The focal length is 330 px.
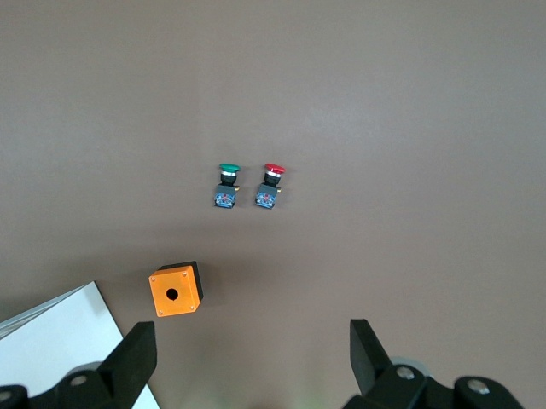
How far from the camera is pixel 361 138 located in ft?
1.995

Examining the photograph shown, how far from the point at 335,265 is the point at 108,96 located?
534 mm

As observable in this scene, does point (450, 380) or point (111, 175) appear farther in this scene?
point (450, 380)

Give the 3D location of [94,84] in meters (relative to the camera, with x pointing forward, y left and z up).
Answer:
(0.607, 0.335, 0.225)

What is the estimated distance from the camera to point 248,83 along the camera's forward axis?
1.968 ft

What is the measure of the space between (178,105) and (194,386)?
570mm

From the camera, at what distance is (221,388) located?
686 mm

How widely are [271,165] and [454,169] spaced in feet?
1.116

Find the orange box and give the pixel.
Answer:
[174, 291]

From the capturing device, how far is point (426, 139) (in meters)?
0.605

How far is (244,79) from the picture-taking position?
599mm

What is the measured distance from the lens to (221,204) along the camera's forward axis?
0.607m

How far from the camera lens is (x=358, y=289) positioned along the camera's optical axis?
2.126 feet

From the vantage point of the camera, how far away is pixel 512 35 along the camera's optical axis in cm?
57.6

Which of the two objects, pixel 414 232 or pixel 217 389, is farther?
pixel 217 389

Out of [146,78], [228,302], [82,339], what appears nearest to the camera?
[82,339]

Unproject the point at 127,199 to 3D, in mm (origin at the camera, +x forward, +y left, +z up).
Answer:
(635, 285, 12)

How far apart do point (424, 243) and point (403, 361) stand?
0.818 feet
